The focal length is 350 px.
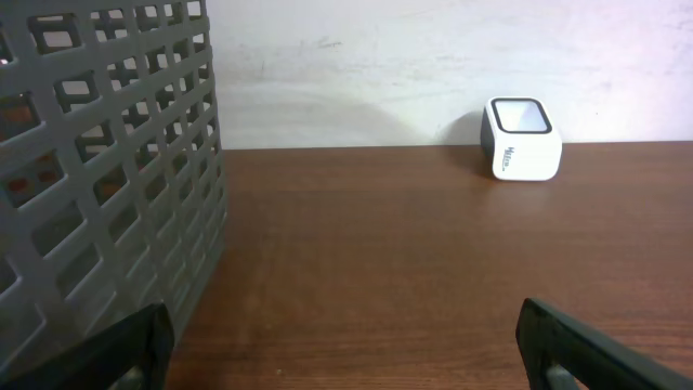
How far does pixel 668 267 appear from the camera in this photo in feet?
1.15

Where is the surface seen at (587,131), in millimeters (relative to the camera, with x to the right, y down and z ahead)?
(425, -114, 619)

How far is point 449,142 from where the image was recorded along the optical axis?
25.11 inches

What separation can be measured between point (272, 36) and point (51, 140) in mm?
480

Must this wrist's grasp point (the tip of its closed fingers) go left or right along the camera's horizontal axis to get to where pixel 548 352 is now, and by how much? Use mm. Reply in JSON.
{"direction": "right", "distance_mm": 47}

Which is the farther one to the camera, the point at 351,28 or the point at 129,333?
the point at 351,28

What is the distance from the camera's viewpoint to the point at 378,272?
1.176 feet

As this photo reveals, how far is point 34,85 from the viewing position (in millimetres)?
126

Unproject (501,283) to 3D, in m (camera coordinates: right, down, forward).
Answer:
(0.149, 0.085, 0.340)

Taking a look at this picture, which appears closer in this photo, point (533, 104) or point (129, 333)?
point (129, 333)

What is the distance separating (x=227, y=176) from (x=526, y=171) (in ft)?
1.46

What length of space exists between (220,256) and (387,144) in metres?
0.37

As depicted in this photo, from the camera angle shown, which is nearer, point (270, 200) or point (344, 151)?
point (270, 200)

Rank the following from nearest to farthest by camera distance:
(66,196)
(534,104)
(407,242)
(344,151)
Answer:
(66,196) < (407,242) < (534,104) < (344,151)

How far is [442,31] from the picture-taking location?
0.54 meters

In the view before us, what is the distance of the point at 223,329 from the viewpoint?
0.992 ft

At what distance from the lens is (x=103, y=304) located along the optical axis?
0.17 meters

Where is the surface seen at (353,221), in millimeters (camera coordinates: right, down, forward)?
(7, 32, 436)

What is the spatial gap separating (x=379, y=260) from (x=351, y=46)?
0.36m

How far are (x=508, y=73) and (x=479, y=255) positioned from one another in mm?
352

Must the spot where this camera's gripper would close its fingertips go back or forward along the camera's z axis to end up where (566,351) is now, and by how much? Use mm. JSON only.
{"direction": "back", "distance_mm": 21}

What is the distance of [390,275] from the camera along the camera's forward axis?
0.35m

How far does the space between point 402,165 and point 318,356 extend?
356 millimetres

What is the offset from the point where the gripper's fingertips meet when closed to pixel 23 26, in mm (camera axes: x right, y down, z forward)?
(-112, -93, 26)

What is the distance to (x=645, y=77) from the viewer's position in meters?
0.57

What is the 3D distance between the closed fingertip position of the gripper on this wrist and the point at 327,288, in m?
0.25

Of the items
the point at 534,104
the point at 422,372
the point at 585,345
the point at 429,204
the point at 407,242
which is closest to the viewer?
the point at 585,345
